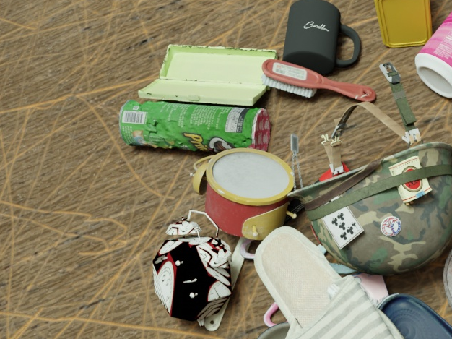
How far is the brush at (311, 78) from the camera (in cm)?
97.1
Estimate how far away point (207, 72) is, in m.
0.995
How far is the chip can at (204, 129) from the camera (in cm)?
98.9
